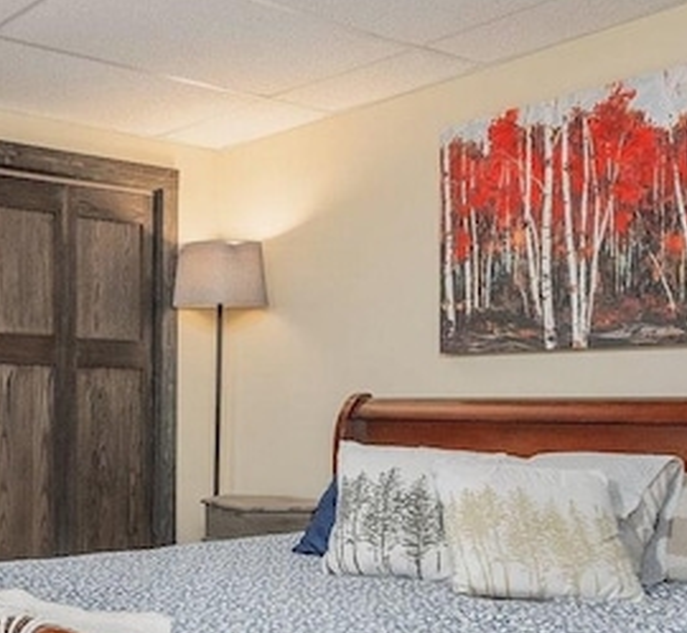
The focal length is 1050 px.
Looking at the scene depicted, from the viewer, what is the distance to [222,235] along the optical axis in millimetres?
4641

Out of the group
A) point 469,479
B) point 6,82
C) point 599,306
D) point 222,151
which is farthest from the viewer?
point 222,151

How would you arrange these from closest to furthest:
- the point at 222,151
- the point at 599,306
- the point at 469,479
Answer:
1. the point at 469,479
2. the point at 599,306
3. the point at 222,151

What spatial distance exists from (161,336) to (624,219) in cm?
208

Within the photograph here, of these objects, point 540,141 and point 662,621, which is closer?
point 662,621

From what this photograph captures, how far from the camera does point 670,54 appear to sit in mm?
3093

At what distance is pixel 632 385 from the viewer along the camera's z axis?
3.08m

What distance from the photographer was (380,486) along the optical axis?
2688 millimetres

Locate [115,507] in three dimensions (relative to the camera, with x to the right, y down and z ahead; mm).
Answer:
(-934, 784, 4230)

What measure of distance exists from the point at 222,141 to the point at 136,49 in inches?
46.2

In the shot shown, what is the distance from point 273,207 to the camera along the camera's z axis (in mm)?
4362

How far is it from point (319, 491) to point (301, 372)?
481mm

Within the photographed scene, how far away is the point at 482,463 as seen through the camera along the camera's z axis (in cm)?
256

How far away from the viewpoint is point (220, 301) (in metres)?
4.15

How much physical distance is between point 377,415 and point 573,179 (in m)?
1.02

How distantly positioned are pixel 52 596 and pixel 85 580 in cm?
23

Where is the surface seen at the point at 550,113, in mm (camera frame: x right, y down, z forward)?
(632, -617, 3339)

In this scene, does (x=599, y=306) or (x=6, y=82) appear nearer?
(x=599, y=306)

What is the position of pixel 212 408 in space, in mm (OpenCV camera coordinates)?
(-575, 405, 4565)

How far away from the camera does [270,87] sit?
3.78 meters

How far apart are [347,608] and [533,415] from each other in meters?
1.19

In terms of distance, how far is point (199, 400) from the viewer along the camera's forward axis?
453 cm

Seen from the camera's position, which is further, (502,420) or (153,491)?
(153,491)
